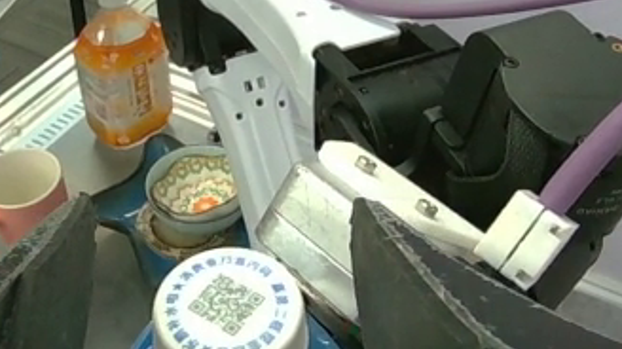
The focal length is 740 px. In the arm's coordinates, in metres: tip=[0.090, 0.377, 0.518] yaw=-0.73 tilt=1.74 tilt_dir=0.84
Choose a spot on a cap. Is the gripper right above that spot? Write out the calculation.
Cap: pixel (230, 323)
Where the gripper would land: (224, 238)
Gap right in the picture ≈ 0.001 m
Gap up in the picture ≈ -0.021 m
Picture right, in the arm's axes = (cos(yaw), sin(yaw)) = (cos(-0.73), sin(-0.73)) = (0.745, -0.667)
Picture up, in the arm's axes = (-sin(yaw), cos(yaw)) = (0.667, 0.745)
Move = gap right * picture right + gap up * picture up = 0.001 * (0.745, -0.667) + (-0.021) * (0.667, 0.745) = (-0.013, -0.016) m
Goal = tip + move = (0.090, 0.377) + (-0.013, -0.016) = (0.077, 0.361) m
Distance to move = sqrt((-0.013)^2 + (-0.016)^2) = 0.021 m
Lined up (within 0.02 m)? 0.021 >= 0.02, so no
